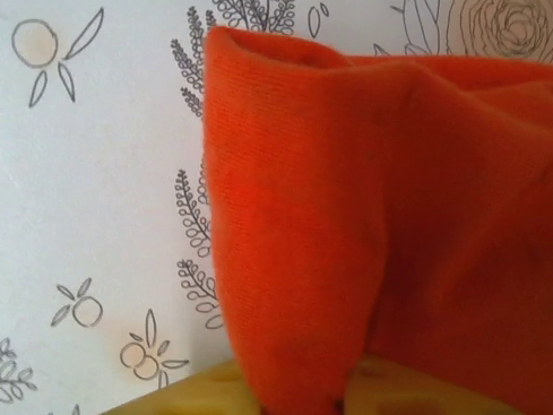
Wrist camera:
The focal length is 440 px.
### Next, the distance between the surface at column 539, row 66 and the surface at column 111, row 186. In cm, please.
~9.7cm

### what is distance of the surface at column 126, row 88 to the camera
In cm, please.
~8.6cm

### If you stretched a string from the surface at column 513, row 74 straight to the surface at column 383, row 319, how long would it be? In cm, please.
~6.2cm

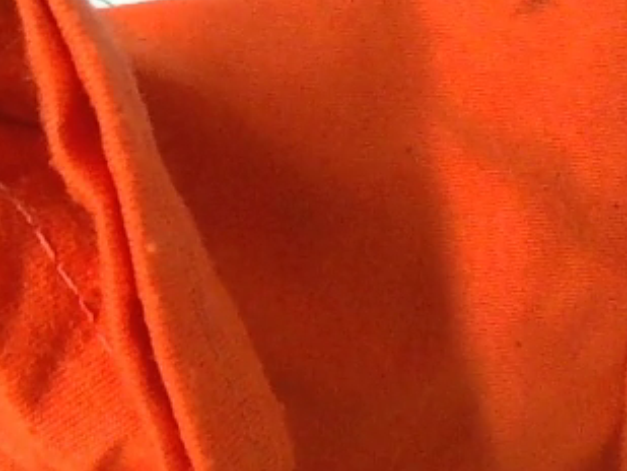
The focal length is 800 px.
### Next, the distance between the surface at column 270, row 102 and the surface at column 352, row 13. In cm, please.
~2.0cm

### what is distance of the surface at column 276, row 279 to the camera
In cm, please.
~12.6cm

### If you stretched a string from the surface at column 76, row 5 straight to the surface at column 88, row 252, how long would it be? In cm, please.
~2.2cm

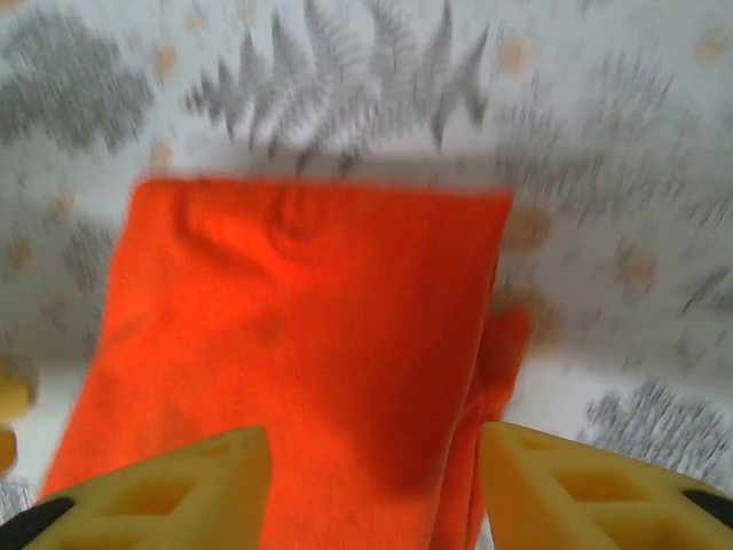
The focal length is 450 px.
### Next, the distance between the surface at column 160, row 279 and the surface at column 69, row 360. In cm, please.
~9.9cm

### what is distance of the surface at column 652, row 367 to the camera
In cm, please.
~16.3cm

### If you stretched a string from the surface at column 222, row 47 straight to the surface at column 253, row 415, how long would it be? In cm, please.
~19.5cm

